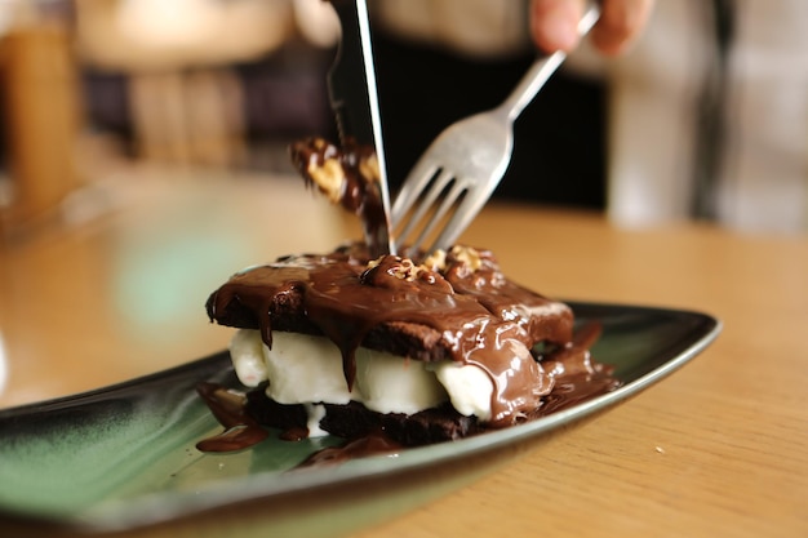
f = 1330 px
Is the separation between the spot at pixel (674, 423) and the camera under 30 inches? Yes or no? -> Yes.
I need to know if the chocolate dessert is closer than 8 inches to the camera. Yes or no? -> No.
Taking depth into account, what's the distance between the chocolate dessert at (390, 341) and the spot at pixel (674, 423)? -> 3.4 inches.
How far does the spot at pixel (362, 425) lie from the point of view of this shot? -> 13.8 inches.
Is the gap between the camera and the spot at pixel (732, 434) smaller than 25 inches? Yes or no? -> Yes.
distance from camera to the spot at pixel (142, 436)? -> 13.9 inches.
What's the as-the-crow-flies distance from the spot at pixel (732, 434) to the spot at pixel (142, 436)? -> 6.2 inches.
